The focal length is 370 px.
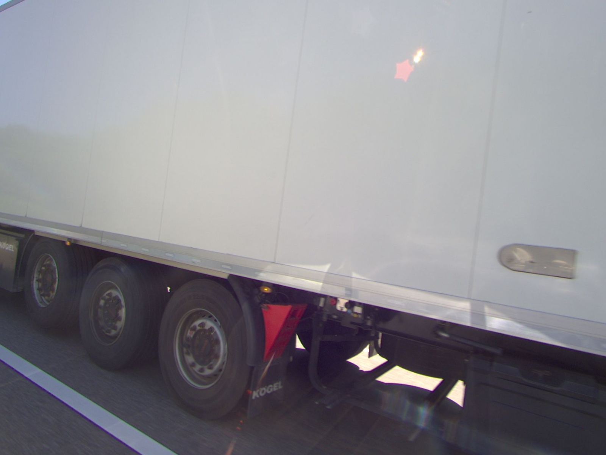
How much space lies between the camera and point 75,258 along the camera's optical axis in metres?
4.09

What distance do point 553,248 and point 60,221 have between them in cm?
430

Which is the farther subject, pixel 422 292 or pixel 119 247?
pixel 119 247

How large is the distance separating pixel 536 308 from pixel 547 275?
0.15 m

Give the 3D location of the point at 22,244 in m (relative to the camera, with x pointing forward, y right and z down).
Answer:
(4.63, -3.33, 0.20)

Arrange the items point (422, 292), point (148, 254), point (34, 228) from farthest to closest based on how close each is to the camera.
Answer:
1. point (34, 228)
2. point (148, 254)
3. point (422, 292)

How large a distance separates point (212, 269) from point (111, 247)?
52.3 inches

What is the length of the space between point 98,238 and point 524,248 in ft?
11.7

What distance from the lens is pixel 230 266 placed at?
2.70 m

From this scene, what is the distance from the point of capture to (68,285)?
13.4 ft

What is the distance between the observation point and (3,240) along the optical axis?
4938 mm

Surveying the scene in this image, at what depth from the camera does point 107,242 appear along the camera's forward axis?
3558 mm

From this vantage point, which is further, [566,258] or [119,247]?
[119,247]

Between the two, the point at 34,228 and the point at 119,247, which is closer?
the point at 119,247

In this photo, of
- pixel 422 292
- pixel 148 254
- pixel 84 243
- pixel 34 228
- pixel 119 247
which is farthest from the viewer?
pixel 34 228

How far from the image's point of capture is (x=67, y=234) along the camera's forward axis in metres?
3.97

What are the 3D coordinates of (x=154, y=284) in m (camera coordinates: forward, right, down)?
(3.46, -1.34, 0.50)

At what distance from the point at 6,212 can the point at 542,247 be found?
5.71 meters

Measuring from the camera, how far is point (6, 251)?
4.83 m

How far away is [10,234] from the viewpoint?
5.53m

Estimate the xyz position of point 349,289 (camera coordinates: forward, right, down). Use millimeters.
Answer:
(2079, 263, 338)

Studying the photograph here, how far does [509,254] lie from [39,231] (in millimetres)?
4715

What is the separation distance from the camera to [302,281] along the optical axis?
7.80ft
